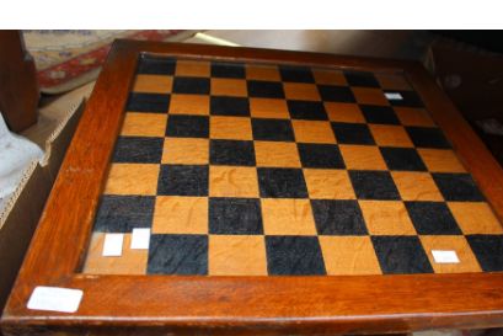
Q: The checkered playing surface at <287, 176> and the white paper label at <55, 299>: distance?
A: 0.284 m
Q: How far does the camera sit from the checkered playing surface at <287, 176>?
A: 0.781 m
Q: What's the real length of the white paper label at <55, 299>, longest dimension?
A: 0.045 m
